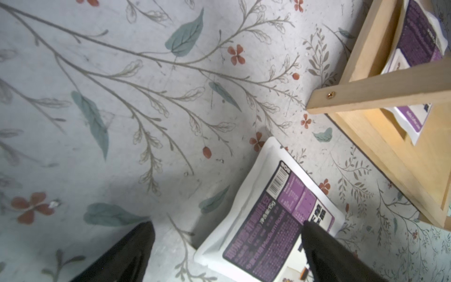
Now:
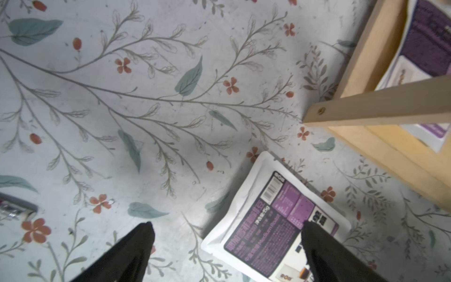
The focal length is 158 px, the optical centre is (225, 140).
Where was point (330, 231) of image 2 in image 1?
[327, 226]
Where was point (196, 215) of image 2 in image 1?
[187, 216]
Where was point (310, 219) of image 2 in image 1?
[312, 214]
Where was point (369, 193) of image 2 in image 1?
[356, 186]
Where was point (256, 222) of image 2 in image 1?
[261, 221]
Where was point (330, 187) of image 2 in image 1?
[326, 180]
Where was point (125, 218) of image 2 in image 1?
[78, 229]
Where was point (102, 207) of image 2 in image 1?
[37, 213]
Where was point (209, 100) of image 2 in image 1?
[209, 68]
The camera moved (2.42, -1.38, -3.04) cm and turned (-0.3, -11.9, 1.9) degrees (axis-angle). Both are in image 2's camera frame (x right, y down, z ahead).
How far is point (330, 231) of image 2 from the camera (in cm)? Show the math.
In image 1: (327, 226)
Lens distortion: small, but non-square pixels can throw off triangulation
Depth ≈ 15.8 cm
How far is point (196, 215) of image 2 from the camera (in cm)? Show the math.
In image 1: (187, 216)
Lens distortion: small, but non-square pixels can throw off triangulation
Depth ≈ 13.9 cm
